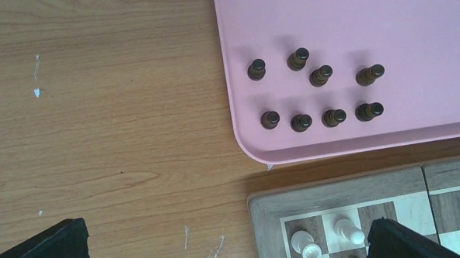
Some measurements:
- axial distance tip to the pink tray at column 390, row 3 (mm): 230
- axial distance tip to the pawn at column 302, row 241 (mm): 96
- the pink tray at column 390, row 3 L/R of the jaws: right
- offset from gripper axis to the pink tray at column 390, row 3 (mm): right 150; up 60
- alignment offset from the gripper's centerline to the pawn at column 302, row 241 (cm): right 5.5; down 9.8
